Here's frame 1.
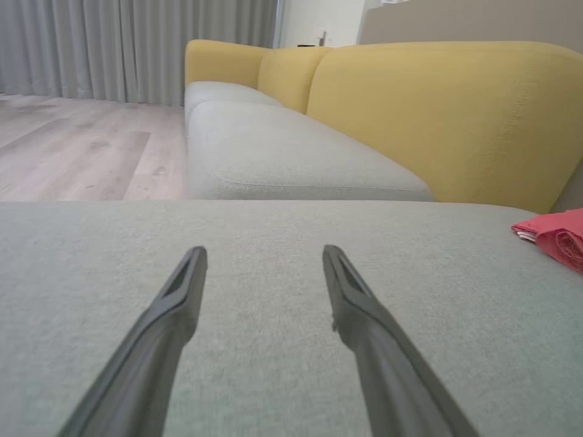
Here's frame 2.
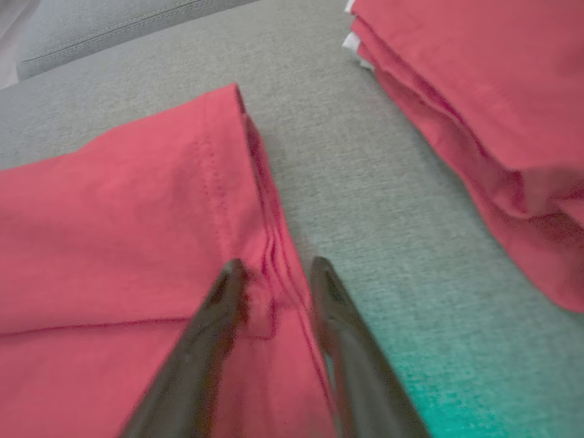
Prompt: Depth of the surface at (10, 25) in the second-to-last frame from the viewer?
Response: Roughly 2.48 metres.

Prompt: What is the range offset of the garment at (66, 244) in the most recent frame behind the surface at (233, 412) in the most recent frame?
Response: Close to 0.03 metres.

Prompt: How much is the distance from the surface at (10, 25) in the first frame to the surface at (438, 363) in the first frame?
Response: ~4.05 metres

